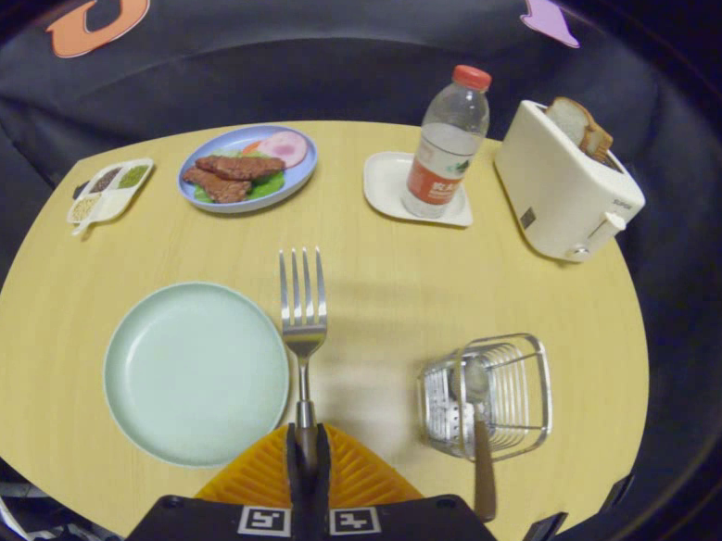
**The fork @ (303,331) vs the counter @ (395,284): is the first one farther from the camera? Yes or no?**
No.

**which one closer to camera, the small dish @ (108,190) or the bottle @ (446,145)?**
The bottle.

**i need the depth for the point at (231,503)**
About 5.2 centimetres.

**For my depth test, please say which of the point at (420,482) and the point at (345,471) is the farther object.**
The point at (420,482).

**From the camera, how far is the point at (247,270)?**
About 32.1 centimetres.

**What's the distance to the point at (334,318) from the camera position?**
About 29.8 centimetres.

